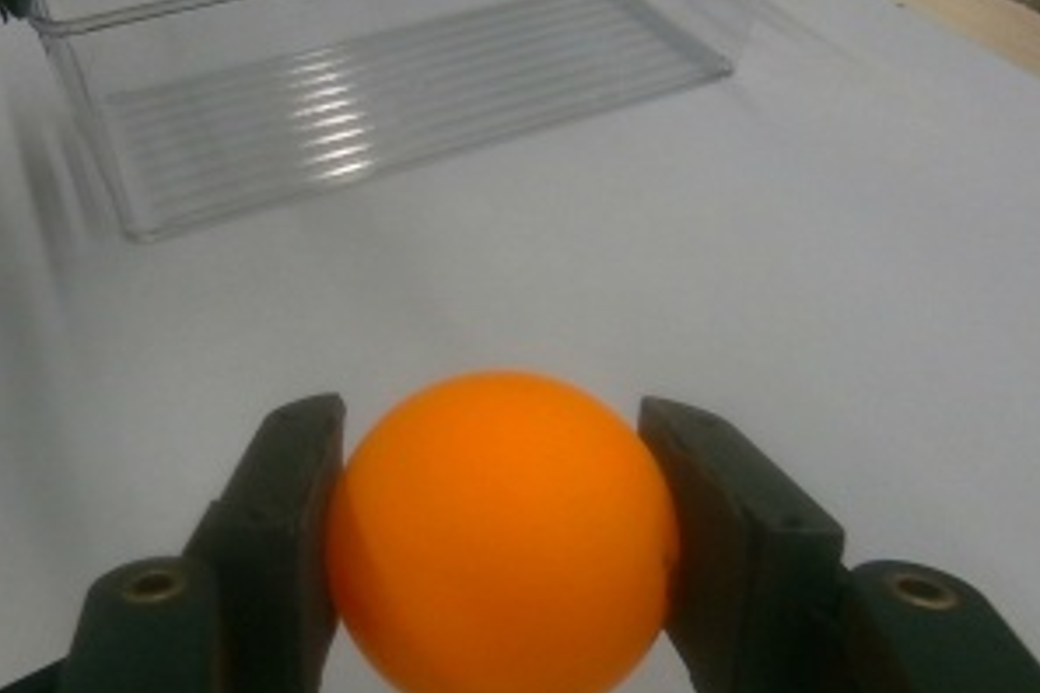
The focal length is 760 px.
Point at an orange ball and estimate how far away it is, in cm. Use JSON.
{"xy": [498, 516], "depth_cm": 6.3}
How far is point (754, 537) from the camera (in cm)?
6.7
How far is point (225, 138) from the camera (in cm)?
28.6
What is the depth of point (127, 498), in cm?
19.5
